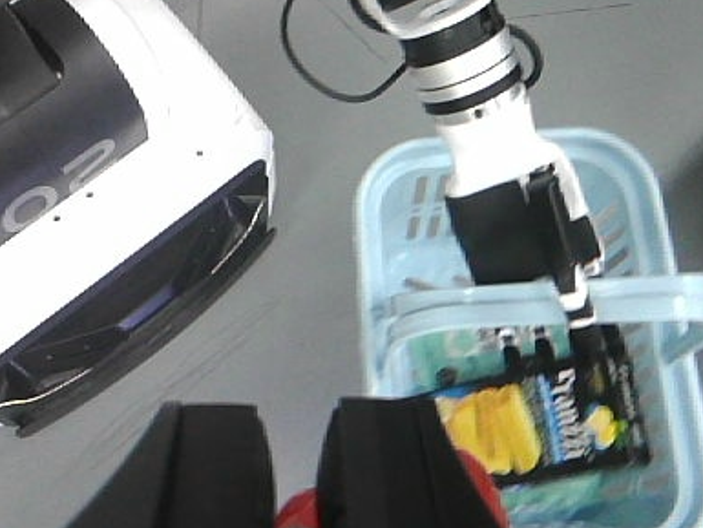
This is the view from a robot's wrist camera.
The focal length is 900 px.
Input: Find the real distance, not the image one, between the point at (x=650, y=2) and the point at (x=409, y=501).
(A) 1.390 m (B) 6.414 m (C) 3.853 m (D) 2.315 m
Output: A
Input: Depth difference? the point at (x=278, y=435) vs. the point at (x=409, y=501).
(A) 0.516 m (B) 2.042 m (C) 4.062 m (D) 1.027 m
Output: D
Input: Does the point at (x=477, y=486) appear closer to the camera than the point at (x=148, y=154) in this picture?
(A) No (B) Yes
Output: B
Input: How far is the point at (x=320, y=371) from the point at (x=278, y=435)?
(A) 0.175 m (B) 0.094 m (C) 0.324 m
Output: B
